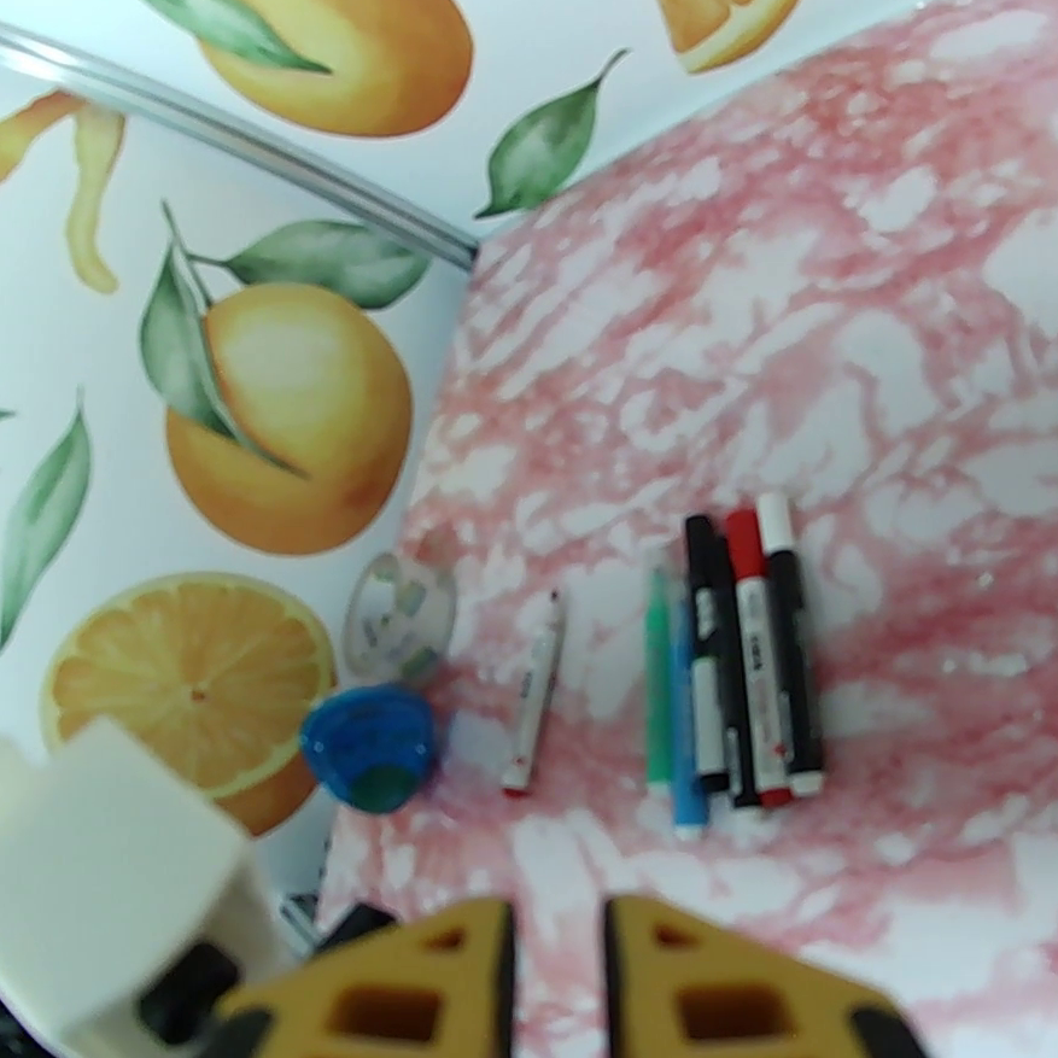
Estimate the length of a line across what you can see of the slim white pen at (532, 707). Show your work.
Real size: about 13.1 cm
Edge pixels: (514, 795), (557, 590)
Apparent size = sqrt((557 - 514)^2 + (795 - 590)^2) = 209 px
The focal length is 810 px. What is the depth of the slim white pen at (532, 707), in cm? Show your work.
Distance from the camera = focal length * real size / apparent size = 810 * 13.1 / 209 = 50.8 cm
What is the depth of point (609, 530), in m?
0.493
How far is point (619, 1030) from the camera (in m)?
0.063
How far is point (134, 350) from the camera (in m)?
0.667
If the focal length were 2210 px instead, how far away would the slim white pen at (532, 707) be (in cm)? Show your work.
Distance from the camera = focal length * real size / apparent size = 2210 * 13.1 / 209 = 138.5 cm
